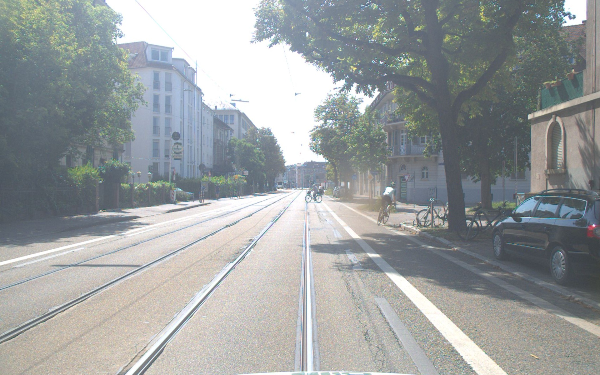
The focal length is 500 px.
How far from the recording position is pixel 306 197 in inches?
1936

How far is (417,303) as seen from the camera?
6683mm

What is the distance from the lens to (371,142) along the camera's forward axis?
124 ft

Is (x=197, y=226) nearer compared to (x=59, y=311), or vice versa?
(x=59, y=311)

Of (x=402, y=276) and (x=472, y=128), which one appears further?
(x=472, y=128)

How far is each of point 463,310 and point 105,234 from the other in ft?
42.9

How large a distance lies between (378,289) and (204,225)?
534 inches

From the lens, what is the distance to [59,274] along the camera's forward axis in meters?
8.44

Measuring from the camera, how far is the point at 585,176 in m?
16.4

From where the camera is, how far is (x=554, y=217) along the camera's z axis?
874 cm

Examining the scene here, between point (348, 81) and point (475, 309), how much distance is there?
14.8m

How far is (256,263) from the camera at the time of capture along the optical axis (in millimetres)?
10043

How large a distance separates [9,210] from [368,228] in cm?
1351

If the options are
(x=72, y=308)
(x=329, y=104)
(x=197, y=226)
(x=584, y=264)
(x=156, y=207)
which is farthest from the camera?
(x=329, y=104)

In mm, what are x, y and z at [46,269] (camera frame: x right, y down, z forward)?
(-4693, 1467, 9164)

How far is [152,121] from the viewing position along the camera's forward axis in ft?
205

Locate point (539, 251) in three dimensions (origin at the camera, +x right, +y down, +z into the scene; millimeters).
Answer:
(4247, 1156, 9117)

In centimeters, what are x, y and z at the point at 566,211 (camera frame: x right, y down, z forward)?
(436, 42, 843)

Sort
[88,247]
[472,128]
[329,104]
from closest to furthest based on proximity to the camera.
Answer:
[88,247] < [472,128] < [329,104]

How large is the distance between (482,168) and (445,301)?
90.6ft

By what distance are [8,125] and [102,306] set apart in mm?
13862

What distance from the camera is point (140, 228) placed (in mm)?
18625

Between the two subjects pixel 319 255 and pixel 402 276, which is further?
pixel 319 255
